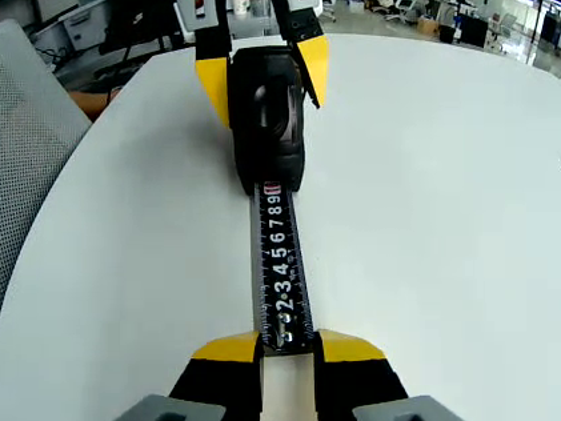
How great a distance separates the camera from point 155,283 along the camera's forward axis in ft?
0.487

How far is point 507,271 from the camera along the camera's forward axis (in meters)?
0.137

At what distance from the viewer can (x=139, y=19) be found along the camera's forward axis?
2.757ft

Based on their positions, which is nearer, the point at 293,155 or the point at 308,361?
the point at 308,361

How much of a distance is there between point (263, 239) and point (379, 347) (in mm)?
83

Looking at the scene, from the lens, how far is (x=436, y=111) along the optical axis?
0.876 ft

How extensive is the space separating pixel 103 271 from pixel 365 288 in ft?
0.522

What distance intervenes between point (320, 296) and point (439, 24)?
4.903 meters

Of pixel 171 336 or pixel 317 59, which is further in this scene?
pixel 317 59

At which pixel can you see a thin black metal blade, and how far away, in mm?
(273, 260), 141 mm

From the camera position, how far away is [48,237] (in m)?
0.171

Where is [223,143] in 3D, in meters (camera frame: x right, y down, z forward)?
(-0.049, -0.058, 0.235)

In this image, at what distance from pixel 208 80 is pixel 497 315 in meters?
0.230

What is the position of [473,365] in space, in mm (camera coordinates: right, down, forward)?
(100, 82, 105)

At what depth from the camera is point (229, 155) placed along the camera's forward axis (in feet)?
0.731

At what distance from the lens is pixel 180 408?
0.178ft

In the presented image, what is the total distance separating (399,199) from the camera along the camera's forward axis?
0.602ft

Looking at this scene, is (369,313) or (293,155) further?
(293,155)
